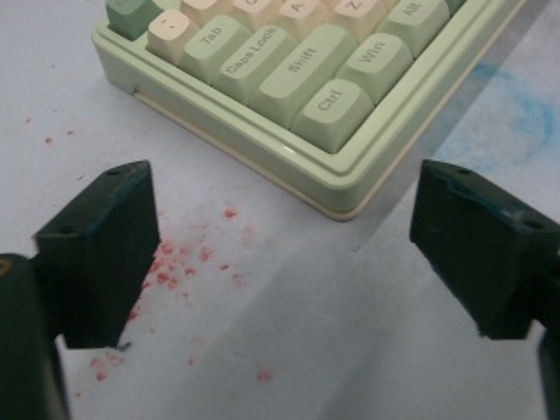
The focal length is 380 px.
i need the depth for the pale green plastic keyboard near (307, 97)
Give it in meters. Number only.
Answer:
0.127
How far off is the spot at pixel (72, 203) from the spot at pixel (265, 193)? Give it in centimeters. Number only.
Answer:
7.5
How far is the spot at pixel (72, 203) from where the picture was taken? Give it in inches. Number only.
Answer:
3.2
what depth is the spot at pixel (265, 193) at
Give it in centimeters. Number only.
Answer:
14.4
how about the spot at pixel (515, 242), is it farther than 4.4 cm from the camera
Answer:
Yes.
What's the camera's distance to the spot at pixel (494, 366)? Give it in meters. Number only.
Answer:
0.104
